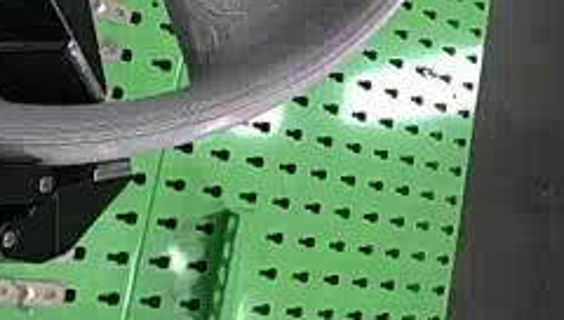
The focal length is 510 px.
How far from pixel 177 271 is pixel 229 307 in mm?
91

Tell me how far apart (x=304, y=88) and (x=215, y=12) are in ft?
0.119

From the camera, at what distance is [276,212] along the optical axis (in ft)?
2.386

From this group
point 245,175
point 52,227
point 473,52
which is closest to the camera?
point 52,227

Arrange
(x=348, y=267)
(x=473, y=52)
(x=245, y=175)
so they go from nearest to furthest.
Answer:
(x=245, y=175)
(x=348, y=267)
(x=473, y=52)

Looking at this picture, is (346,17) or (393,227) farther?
(393,227)

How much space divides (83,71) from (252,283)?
616 mm

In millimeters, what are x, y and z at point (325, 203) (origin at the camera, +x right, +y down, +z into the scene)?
(66, 63, 754)

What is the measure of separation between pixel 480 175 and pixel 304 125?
1.340 feet

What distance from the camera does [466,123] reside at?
0.843m

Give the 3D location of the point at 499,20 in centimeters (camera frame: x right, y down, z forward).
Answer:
(42.8, -27.5, 94.3)

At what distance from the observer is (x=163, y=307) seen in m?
0.677

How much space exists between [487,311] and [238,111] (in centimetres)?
96.0

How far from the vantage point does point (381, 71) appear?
0.785 metres

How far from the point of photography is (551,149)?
1000 millimetres

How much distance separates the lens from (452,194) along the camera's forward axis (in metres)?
0.832

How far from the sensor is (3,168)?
11.2 centimetres

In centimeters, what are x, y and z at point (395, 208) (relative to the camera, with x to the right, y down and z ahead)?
(18.2, 7.6, 79.6)

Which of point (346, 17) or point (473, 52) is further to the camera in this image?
point (473, 52)

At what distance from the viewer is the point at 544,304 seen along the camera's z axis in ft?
3.285

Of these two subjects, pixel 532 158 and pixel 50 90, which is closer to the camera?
pixel 50 90

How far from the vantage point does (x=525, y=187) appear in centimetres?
98.0

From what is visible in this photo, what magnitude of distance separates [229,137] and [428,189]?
1.116 ft
